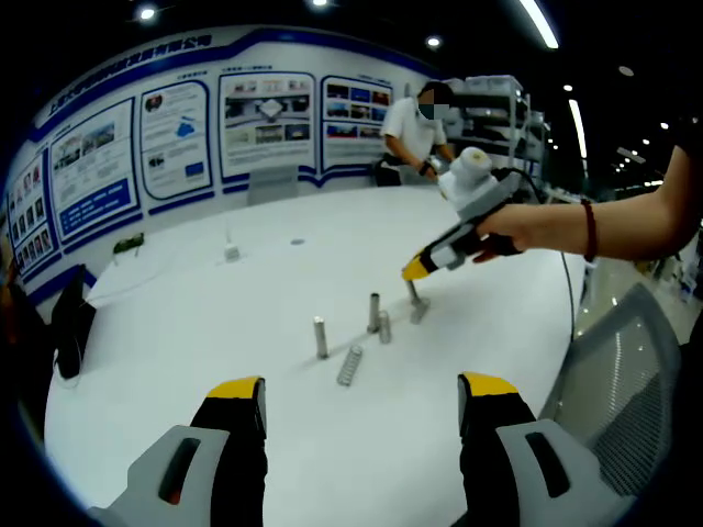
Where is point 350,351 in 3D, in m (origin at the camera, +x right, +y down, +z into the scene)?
(-0.007, 0.100, 0.268)

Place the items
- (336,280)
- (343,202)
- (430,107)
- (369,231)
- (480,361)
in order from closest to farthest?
(480,361)
(336,280)
(369,231)
(343,202)
(430,107)

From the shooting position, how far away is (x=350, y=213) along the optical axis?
0.827 meters

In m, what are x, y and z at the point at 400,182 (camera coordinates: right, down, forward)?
(0.302, -0.604, 1.533)

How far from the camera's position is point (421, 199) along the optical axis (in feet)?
3.564

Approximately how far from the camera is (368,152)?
8.176 ft

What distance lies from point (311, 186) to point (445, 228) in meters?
1.938

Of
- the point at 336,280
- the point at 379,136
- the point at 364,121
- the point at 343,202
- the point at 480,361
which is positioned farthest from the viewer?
the point at 379,136

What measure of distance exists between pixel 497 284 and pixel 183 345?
55.4 cm

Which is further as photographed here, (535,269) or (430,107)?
(430,107)

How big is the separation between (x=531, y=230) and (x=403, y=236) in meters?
0.425

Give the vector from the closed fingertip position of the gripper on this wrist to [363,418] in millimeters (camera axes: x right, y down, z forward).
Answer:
(2, 87, 78)

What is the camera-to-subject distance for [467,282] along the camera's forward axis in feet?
1.355

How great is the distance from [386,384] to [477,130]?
263.7 centimetres

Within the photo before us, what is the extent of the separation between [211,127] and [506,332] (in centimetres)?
231.6

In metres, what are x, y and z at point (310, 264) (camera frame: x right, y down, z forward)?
(-0.098, -0.011, 0.480)

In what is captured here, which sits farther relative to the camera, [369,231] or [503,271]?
[369,231]

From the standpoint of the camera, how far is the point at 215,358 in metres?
0.248

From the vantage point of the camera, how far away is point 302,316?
0.332 m

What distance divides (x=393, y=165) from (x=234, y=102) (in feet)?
5.041

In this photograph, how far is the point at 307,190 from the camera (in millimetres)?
2306

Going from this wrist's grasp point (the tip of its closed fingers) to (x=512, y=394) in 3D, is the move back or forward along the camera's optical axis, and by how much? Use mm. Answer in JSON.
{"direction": "back", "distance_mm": 42}

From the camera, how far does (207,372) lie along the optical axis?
0.740 feet

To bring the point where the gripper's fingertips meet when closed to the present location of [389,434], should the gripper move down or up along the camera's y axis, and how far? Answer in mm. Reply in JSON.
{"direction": "down", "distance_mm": 96}

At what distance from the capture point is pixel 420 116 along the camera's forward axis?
132.4 centimetres

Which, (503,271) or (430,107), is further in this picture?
(430,107)

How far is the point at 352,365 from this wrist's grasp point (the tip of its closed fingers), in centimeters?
14.8
